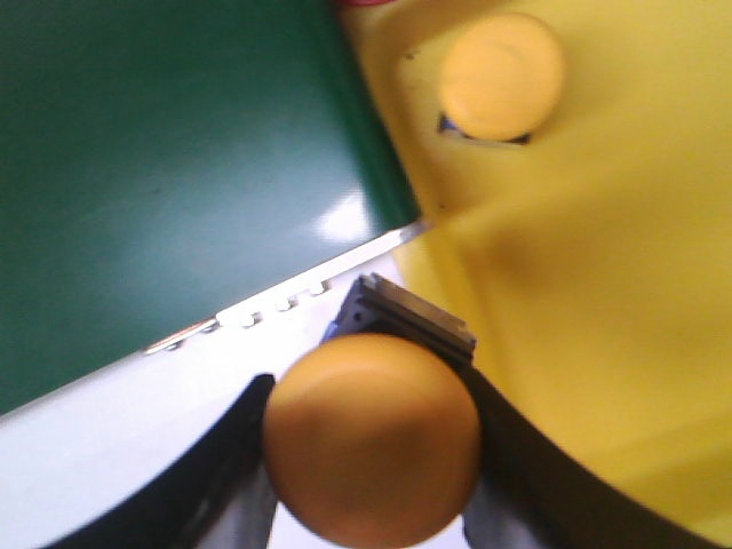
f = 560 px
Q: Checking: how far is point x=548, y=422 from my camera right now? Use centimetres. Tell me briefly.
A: Looking through the camera, point x=548, y=422 is about 25.5 centimetres away.
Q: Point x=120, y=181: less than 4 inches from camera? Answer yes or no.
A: no
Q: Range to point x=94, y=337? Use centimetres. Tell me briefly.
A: Looking through the camera, point x=94, y=337 is about 20.8 centimetres away.
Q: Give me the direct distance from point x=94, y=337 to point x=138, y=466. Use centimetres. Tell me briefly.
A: Between point x=94, y=337 and point x=138, y=466, the distance is 11.3 centimetres.
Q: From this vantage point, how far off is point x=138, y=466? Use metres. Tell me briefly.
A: From the lens, point x=138, y=466 is about 0.289 metres away.
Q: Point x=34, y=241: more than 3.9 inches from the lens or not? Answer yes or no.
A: yes
